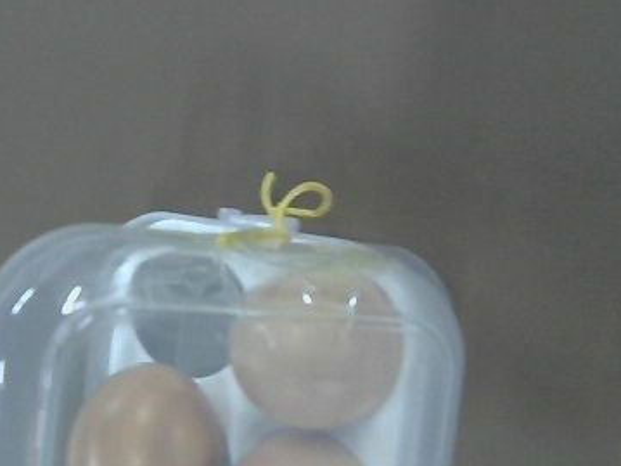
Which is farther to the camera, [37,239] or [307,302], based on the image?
[37,239]

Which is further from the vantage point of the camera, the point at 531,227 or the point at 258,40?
the point at 258,40

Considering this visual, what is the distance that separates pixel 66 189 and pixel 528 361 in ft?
0.57

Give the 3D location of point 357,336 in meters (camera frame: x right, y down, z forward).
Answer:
(0.011, 0.026, 0.198)

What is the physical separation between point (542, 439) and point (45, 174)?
197 millimetres

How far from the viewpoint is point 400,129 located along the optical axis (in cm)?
23.7

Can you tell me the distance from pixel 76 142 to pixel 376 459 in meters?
0.16

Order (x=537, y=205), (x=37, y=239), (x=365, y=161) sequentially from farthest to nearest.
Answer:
(x=37, y=239)
(x=365, y=161)
(x=537, y=205)

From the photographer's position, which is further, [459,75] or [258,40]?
[258,40]

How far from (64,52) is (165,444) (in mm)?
162

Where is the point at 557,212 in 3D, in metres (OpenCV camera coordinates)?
(0.065, -0.005, 0.218)

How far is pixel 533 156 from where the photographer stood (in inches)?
8.70

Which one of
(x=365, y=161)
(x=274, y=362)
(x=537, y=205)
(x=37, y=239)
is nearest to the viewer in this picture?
(x=274, y=362)

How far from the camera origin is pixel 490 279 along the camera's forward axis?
0.23 m

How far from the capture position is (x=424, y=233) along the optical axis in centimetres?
23.4

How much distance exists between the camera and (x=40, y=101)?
0.985 feet

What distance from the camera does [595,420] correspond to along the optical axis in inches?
8.41

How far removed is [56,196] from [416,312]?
155mm

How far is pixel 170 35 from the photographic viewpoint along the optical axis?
273mm

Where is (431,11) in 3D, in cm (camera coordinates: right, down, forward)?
(3.4, -6.3, 23.3)

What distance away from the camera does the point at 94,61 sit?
0.947 feet

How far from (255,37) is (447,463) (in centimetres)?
14.3

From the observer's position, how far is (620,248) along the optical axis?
21.1 centimetres
